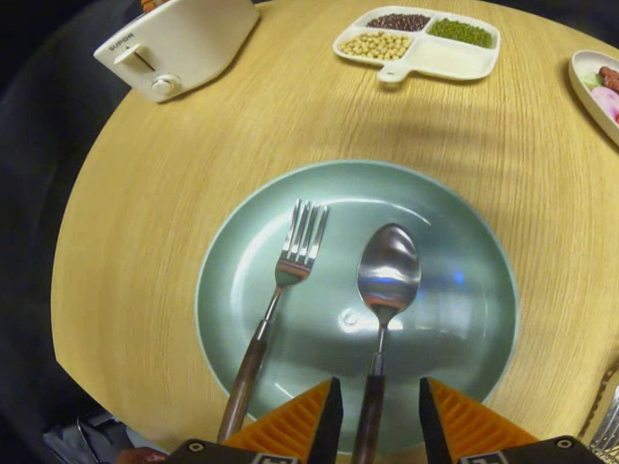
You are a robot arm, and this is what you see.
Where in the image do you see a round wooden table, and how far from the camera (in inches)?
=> (158, 199), 10.7 inches
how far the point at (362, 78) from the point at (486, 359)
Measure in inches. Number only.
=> 11.1
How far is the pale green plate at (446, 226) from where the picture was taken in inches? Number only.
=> 6.7
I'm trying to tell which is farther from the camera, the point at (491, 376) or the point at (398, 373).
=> point at (398, 373)
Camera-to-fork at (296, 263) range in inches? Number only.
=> 7.8
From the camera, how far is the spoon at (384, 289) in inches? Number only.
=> 6.8
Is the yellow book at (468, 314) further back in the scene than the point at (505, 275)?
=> yellow book not visible
